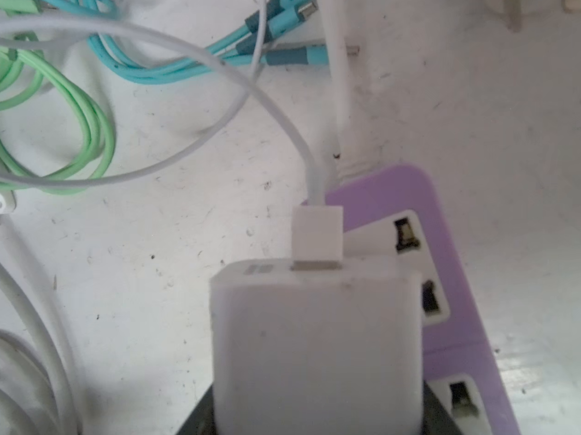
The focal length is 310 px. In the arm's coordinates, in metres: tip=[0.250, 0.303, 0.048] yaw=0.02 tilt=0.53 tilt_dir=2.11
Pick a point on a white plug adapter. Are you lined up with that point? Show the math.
White plug adapter: at (313, 334)
Going straight down, the gripper lands at: (316, 387)
Offset right in the picture ≈ 0.006 m
Offset up in the picture ≈ 0.025 m
Picture right, in the arm's axes = (cos(yaw), sin(yaw)) = (cos(0.02), sin(0.02)) = (1.000, 0.020)
Picture up, in the arm's axes = (-sin(yaw), cos(yaw)) = (-0.020, 1.000)
Move = offset right * picture right + offset up * picture up = 0.006 * (1.000, 0.020) + 0.025 * (-0.020, 1.000) = (0.005, 0.025) m
Target = tip + move = (0.250, 0.303) + (0.005, 0.025) = (0.255, 0.328) m
Length of the move = sqrt(0.005^2 + 0.025^2) = 0.025 m
Lined up (within 0.02 m)? 0.025 >= 0.02, so no
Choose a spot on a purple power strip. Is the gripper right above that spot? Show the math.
Purple power strip: at (400, 189)
Going straight down, the gripper lands at: (316, 387)
Offset right in the picture ≈ 0.024 m
Offset up in the picture ≈ 0.057 m
Picture right, in the arm's axes = (cos(yaw), sin(yaw)) = (cos(0.02), sin(0.02)) = (1.000, 0.020)
Picture up, in the arm's axes = (-sin(yaw), cos(yaw)) = (-0.020, 1.000)
Move = offset right * picture right + offset up * picture up = 0.024 * (1.000, 0.020) + 0.057 * (-0.020, 1.000) = (0.023, 0.057) m
Target = tip + move = (0.250, 0.303) + (0.023, 0.057) = (0.273, 0.360) m
Length of the move = sqrt(0.023^2 + 0.057^2) = 0.061 m
Lined up (within 0.02 m)? 0.061 >= 0.02, so no
